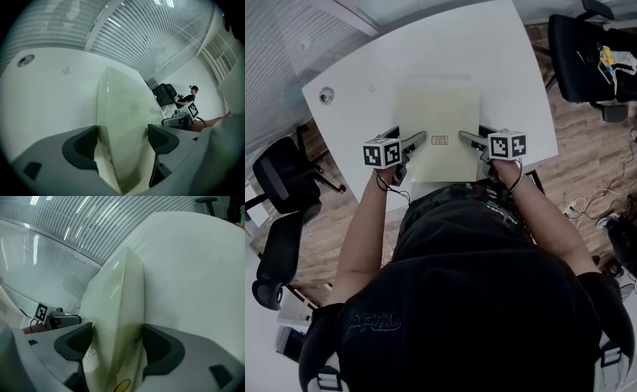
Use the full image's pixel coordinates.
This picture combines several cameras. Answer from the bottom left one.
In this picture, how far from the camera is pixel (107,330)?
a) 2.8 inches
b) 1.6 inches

a)

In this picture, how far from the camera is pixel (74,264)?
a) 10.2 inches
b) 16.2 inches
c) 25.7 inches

b)

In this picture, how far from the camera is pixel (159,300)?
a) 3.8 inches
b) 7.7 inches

a)

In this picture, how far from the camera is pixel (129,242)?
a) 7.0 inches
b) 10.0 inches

b)

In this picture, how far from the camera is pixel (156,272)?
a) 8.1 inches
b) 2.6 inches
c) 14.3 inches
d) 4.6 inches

d)

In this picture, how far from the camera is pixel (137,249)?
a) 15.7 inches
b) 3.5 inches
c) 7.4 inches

c)

